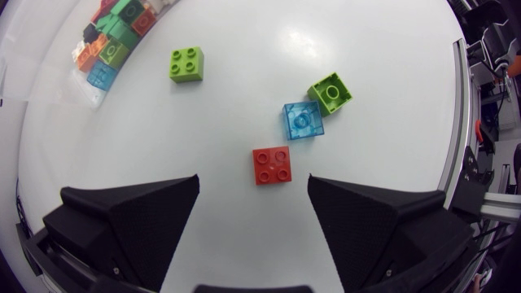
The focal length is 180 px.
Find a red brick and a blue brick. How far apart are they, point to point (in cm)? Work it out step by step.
Red brick: pixel (273, 165), depth ≈ 15.7 cm
Blue brick: pixel (303, 121), depth ≈ 16.1 cm
Gap across the image ≈ 4.7 cm
Depth gap = 16.1 − 15.7 = 0.4 cm
Distance = √(gap across the image² + depth gap²) = √(4.7² + 0.4²) = 4.7 cm
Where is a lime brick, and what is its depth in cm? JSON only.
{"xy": [188, 63], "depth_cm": 16.5}
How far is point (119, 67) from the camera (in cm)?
18.4
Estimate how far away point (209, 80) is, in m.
0.18
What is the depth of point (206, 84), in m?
0.18
